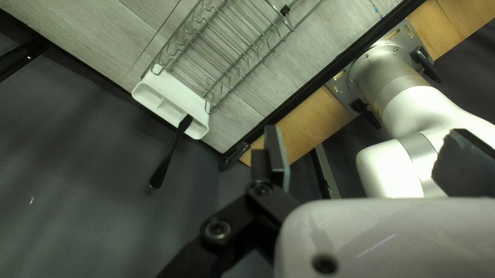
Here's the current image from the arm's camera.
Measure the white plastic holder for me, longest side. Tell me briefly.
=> I'd put the white plastic holder at 15.1 cm.
